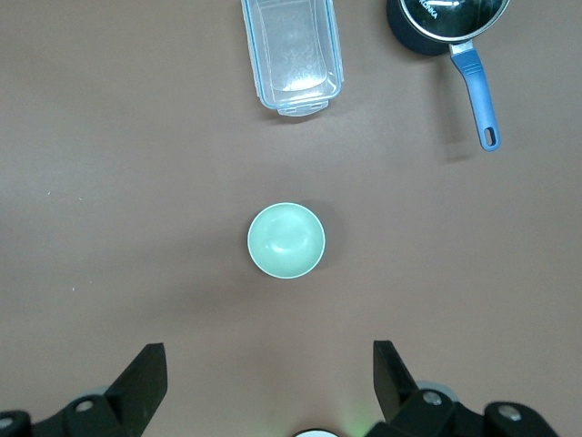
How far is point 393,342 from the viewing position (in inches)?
26.41

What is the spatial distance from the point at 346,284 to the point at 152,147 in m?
0.43

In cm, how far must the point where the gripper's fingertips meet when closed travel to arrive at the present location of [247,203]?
49.2

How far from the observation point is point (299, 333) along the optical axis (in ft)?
2.21

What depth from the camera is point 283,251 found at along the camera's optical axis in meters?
0.65

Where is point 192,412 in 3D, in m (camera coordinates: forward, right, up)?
(0.699, -0.202, -0.386)

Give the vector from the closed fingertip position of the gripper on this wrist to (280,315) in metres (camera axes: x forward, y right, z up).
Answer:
(0.505, -0.013, -0.122)

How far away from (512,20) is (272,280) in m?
0.61

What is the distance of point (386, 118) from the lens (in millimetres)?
618

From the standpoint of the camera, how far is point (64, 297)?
26.36 inches

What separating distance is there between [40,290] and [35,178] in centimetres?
21.4

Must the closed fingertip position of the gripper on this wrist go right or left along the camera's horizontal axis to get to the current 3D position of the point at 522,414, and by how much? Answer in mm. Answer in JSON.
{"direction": "right", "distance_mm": 72}

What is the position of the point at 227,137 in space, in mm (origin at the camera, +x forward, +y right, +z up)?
(626, -117, 147)

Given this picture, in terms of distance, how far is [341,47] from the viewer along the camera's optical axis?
606mm

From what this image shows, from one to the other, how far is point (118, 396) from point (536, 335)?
777 mm

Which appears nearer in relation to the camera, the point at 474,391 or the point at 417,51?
the point at 417,51

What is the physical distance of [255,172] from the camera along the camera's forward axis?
635mm

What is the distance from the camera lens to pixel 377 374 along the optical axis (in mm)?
141

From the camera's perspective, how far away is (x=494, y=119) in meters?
0.55

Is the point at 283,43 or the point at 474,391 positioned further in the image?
the point at 474,391

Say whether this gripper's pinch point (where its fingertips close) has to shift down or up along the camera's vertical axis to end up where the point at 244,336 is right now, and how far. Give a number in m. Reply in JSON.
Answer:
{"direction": "down", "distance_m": 0.164}

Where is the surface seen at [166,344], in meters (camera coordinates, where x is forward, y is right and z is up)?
(0.679, -0.245, -0.242)

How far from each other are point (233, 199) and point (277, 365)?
33.1 cm

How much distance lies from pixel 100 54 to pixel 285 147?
360mm

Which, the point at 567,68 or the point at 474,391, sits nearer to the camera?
the point at 567,68
